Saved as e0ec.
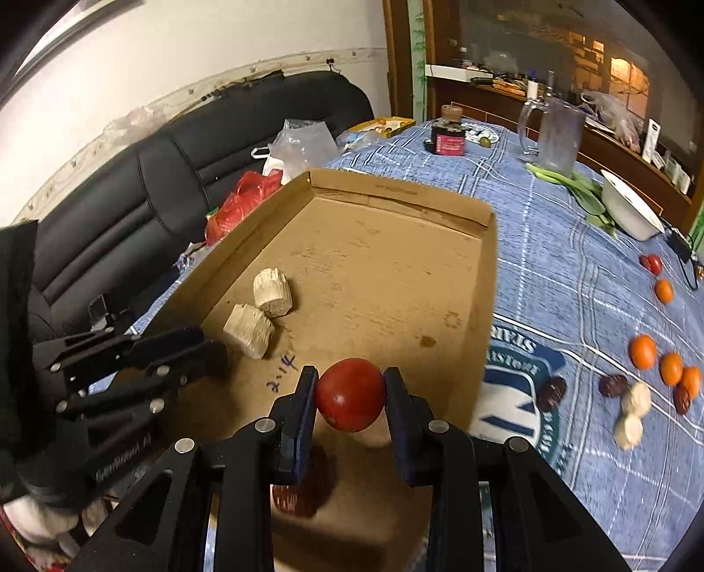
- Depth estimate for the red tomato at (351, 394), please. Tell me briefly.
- I'd estimate 4.0 in.
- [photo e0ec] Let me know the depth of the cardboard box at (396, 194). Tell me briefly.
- 10.1 in or so.
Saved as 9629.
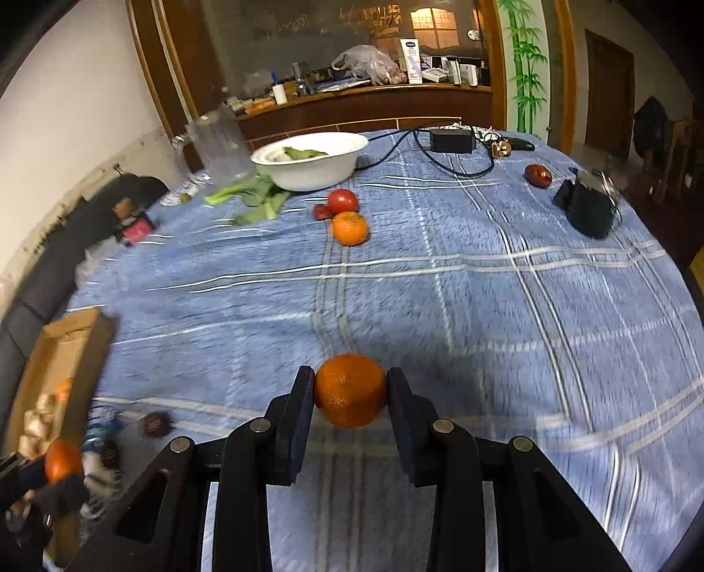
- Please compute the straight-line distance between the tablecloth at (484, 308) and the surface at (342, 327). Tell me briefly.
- ~3.8 in
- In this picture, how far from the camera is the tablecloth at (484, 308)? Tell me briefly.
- 6.5 in or so.
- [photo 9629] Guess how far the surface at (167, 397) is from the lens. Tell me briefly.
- 6.5 in, roughly.
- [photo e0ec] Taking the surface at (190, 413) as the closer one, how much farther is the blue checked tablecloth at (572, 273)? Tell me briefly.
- Estimated 1.8 in.
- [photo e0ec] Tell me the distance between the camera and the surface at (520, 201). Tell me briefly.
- I'd estimate 10.6 in.
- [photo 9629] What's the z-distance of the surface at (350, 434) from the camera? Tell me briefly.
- The camera is 5.2 in from the surface at (350, 434).
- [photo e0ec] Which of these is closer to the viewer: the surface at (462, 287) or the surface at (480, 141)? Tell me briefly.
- That's the surface at (462, 287).
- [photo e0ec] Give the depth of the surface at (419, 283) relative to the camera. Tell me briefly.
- About 8.3 in.
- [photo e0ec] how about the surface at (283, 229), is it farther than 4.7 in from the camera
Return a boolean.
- true
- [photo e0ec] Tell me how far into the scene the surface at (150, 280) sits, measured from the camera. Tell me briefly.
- The camera is 30.7 in from the surface at (150, 280).
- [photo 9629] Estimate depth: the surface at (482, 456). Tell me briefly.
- I'd estimate 2.6 in.
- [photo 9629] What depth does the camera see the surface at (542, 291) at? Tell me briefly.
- That's 6.4 in.
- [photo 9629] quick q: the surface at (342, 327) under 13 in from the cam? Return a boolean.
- true
